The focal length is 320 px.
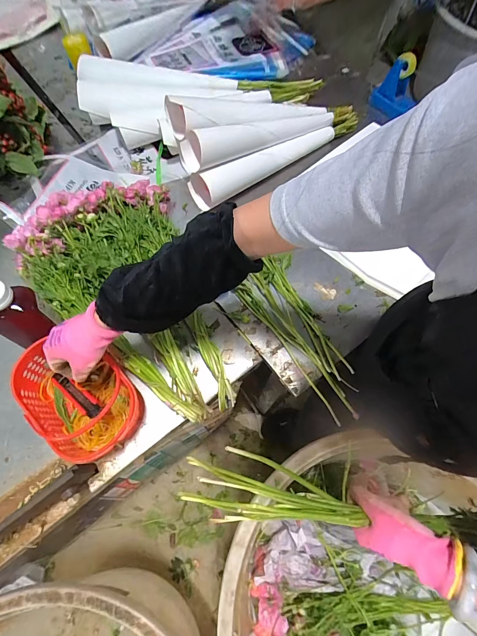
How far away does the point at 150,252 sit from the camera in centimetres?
62.0

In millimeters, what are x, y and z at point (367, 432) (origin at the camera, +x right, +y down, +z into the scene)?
(301, 267, 737)

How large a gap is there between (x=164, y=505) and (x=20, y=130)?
1240 mm

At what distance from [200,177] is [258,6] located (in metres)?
0.793

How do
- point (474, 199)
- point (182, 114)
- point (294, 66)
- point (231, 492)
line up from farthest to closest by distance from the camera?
1. point (231, 492)
2. point (294, 66)
3. point (182, 114)
4. point (474, 199)

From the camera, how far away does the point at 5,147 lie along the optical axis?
2.394 feet

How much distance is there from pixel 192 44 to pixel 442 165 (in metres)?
1.148

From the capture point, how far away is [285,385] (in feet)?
1.923

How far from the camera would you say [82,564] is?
41.97 inches

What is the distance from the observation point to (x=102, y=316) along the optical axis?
0.379 metres

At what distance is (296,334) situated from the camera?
23.59 inches

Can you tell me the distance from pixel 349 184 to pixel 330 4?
1125mm

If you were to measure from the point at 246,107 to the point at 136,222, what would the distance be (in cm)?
40.5

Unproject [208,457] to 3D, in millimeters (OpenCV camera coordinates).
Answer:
(-114, 537, 1215)

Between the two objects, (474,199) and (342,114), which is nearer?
(474,199)

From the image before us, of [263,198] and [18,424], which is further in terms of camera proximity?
[18,424]

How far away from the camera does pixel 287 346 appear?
0.608 metres

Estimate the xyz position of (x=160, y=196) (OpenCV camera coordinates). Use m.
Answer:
(-0.173, -0.270, 0.704)

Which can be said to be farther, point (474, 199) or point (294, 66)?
point (294, 66)

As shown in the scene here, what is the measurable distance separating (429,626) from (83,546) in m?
1.045

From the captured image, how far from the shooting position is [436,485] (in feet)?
2.932

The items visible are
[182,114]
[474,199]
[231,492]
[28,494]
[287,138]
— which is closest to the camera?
[474,199]

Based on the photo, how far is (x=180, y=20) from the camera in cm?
101.8
